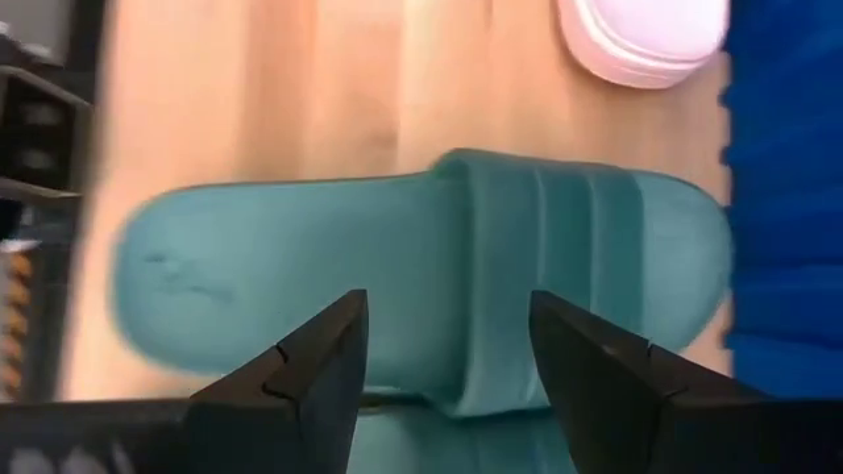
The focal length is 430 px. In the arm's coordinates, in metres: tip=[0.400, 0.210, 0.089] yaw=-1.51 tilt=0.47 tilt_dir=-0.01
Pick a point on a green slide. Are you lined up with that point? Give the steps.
Green slide: at (478, 231)
Where the gripper would land: (443, 301)
Error right in the image ≈ 0.011 m
Error up in the image ≈ 0.024 m
Image right, in the arm's axes = (cos(yaw), sin(yaw)) = (cos(-1.51), sin(-1.51)) = (0.061, -0.998)
Image up, in the arm's axes = (-sin(yaw), cos(yaw)) = (0.998, 0.061)
Move = error right × image right + error up × image up = 0.011 × (0.061, -0.998) + 0.024 × (0.998, 0.061) = (0.025, -0.010) m
Target = tip + move = (0.400, 0.210) + (0.025, -0.010) = (0.425, 0.200) m
Length of the move = √(0.025² + (-0.010)²) = 0.027 m
Lined up (within 0.02 m)? 0.027 ≥ 0.02, so no
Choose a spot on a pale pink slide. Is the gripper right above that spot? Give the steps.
Pale pink slide: at (642, 41)
Where the gripper would land: (443, 301)
Error right in the image ≈ 0.088 m
Error up in the image ≈ 0.112 m
Image right, in the arm's axes = (cos(yaw), sin(yaw)) = (cos(-1.51), sin(-1.51)) = (0.061, -0.998)
Image up, in the arm's axes = (-sin(yaw), cos(yaw)) = (0.998, 0.061)
Move = error right × image right + error up × image up = 0.088 × (0.061, -0.998) + 0.112 × (0.998, 0.061) = (0.117, -0.081) m
Target = tip + move = (0.400, 0.210) + (0.117, -0.081) = (0.517, 0.129) m
Length of the move = √(0.117² + (-0.081)²) = 0.142 m
Lined up (within 0.02 m)? 0.142 ≥ 0.02, so no
